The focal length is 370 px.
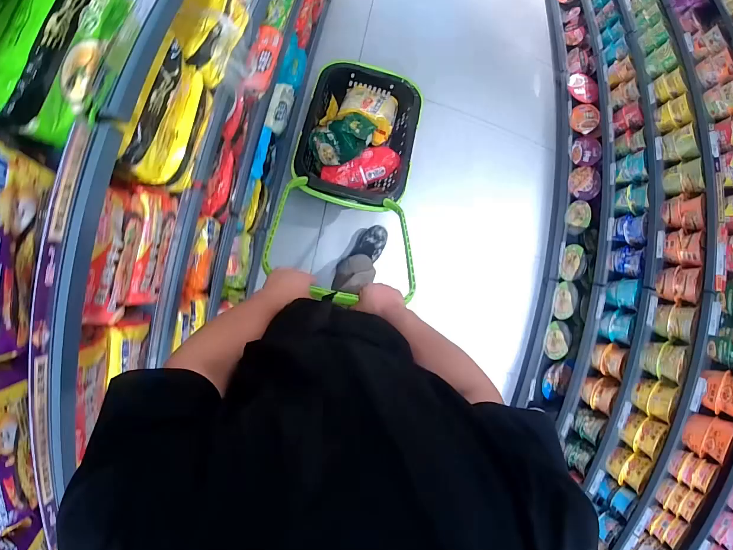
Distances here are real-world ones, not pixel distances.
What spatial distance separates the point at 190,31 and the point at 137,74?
0.29 meters

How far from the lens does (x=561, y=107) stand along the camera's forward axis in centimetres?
162.9

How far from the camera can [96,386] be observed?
15.72 inches

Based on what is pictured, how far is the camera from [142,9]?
262 mm

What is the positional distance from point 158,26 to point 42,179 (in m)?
0.22

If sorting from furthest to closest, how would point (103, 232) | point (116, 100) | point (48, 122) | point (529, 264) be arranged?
1. point (529, 264)
2. point (103, 232)
3. point (116, 100)
4. point (48, 122)

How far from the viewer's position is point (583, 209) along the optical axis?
1.47 metres

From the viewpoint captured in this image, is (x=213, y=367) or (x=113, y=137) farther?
(x=213, y=367)

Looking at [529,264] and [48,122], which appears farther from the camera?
[529,264]

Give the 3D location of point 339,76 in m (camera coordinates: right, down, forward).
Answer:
(-0.077, -0.725, 1.193)

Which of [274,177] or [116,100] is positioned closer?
[116,100]

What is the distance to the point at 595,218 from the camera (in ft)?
4.75

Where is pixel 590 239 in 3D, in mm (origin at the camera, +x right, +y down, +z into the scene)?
(1116, -179, 1551)

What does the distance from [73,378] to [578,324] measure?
5.743ft

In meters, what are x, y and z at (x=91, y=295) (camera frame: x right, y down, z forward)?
(-0.343, 0.024, 0.363)

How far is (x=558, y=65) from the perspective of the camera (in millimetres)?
1631

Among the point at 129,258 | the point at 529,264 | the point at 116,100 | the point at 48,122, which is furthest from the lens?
the point at 529,264

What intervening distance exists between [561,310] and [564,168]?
2.322ft

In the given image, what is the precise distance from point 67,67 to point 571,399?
1.75 metres

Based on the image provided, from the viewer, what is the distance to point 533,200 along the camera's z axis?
1755 mm

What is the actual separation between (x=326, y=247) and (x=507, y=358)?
1.10 m

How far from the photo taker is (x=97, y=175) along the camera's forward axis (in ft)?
0.93

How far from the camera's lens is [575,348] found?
1.44 metres
